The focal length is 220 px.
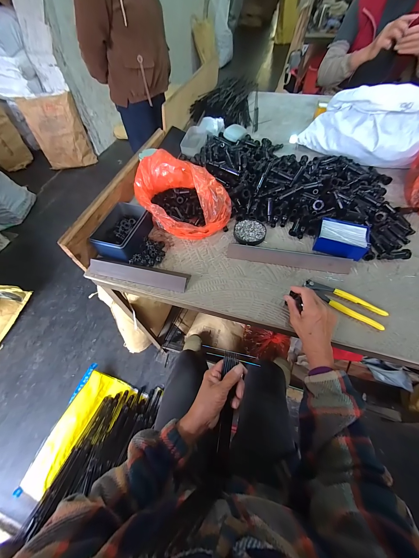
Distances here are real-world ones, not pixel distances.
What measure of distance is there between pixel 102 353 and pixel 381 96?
5.199 ft

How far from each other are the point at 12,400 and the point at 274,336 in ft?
4.63

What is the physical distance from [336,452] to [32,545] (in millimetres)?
388

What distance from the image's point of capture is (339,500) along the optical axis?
27.0 cm

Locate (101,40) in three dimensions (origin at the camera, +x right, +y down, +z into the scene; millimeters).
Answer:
(-532, -1178, 1075)

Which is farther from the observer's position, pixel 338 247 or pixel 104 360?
pixel 104 360

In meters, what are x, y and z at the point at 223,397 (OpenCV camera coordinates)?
(0.023, 0.196, 0.359)

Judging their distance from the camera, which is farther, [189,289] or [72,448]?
[72,448]

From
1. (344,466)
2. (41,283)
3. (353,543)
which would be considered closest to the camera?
(353,543)

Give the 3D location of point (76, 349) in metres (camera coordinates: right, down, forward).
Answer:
(-0.773, 0.413, 1.267)

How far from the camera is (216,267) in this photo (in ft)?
1.74

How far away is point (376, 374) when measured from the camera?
0.91m

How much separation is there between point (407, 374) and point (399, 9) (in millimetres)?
1725

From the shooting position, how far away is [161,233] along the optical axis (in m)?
0.60

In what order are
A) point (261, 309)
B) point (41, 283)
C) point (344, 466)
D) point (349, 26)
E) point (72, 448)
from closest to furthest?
1. point (344, 466)
2. point (261, 309)
3. point (72, 448)
4. point (349, 26)
5. point (41, 283)

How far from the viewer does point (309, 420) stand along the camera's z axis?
37.5 centimetres

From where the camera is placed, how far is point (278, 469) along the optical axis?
45.2 centimetres

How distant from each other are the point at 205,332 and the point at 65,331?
88.6 cm

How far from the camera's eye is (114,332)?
4.305ft

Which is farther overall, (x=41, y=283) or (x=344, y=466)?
(x=41, y=283)

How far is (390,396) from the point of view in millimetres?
1022

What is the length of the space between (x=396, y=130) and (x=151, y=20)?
1.27m

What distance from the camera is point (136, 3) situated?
1.02 meters
